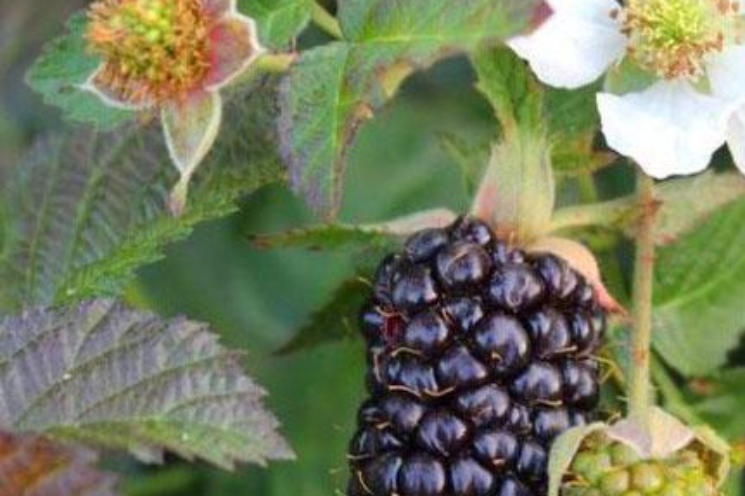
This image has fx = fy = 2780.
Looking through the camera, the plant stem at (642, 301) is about 23 cm away.
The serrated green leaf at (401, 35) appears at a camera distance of 23 cm.
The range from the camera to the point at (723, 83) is 24 cm.
